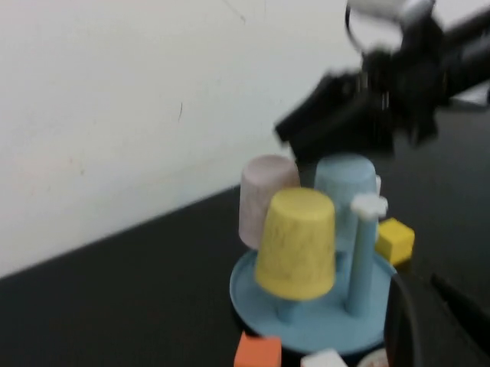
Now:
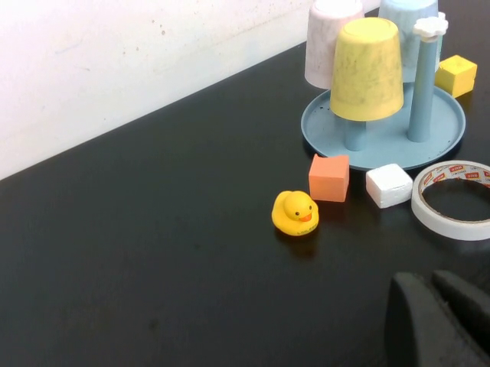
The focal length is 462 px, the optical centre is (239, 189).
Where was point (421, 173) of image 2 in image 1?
[361, 362]
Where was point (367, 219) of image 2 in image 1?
out of view
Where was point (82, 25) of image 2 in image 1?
out of view
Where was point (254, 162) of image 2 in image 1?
[173, 330]
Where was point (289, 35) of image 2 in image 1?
[226, 177]
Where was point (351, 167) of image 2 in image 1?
[283, 348]
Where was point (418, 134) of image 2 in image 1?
[357, 309]
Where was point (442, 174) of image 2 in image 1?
[385, 365]
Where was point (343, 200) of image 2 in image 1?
out of view
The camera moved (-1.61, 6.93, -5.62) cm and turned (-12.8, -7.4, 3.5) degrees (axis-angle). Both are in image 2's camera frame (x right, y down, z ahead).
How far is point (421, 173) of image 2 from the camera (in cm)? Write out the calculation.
Match in image 1: (361, 362)
Lens distortion: small
Corrected for the turn = (361, 362) rotated by (12.8, 7.4, -3.5) degrees = (426, 247)
Shift in y = 247 - 173 = 74 px
Pixels from centre = 247 - 189 = 58 px
Depth = (focal length · move down - pixels from centre · move ahead) / shift = (462 · 6.93 - 58 · (-5.62)) / 74 = (3201.66 - (-325.96)) / 74 = 3527.62 / 74 = 47.7 cm
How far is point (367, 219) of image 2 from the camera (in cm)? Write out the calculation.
Match in image 1: out of view, so can't triangulate
Depth by eye ≈ 46.3 cm
